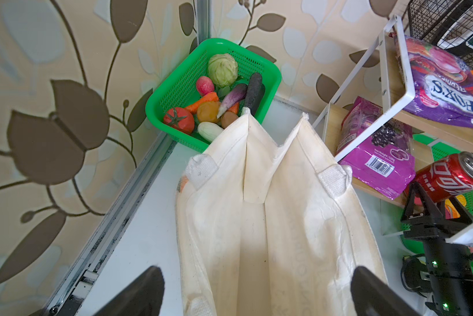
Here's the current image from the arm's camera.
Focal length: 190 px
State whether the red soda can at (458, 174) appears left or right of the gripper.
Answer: Looks like right.
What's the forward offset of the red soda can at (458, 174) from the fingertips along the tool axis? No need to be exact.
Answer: The red soda can at (458, 174) is 23 centimeters ahead.
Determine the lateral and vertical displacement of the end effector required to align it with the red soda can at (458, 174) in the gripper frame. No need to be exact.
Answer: The sideways and vertical offset from the gripper's axis to the red soda can at (458, 174) is 35 centimeters right and 7 centimeters down.
